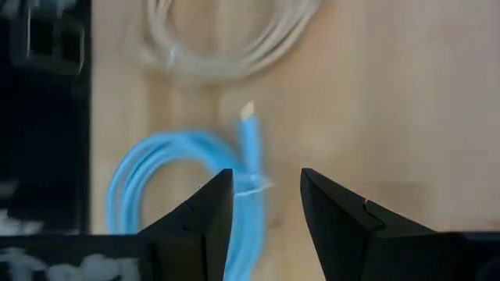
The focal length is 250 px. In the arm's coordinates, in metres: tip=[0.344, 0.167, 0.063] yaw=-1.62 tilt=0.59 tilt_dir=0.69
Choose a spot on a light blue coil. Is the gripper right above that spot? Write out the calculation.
Light blue coil: pixel (193, 145)
Spot straight below the gripper: (306, 171)
Offset right in the image ≈ -0.086 m
Offset up in the image ≈ 0.019 m
Image right, in the arm's axes = (cos(yaw), sin(yaw)) = (cos(-1.62), sin(-1.62)) = (-0.049, -0.999)
Image up, in the arm's axes = (-sin(yaw), cos(yaw)) = (0.999, -0.049)
Move = offset right × image right + offset up × image up = -0.086 × (-0.049, -0.999) + 0.019 × (0.999, -0.049) = (0.023, 0.085) m
Target = tip + move = (0.344, 0.167) + (0.023, 0.085) = (0.367, 0.252) m
Distance to move = √(0.023² + 0.085²) = 0.088 m
Lined up (within 0.02 m)? 0.088 ≥ 0.02, so no
